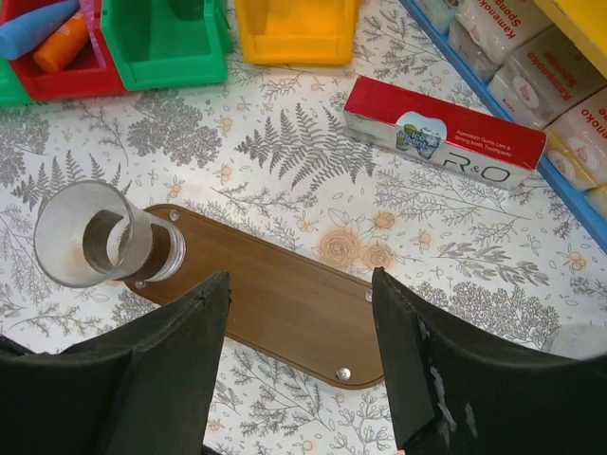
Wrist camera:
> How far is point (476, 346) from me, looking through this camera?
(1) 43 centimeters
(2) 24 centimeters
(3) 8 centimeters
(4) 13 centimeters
3
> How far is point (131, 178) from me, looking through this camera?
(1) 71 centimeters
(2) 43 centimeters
2
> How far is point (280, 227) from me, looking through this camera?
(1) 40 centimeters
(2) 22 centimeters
1
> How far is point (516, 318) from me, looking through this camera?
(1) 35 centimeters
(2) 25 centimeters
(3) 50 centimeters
1
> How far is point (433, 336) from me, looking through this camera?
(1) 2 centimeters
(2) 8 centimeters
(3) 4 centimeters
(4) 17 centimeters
2
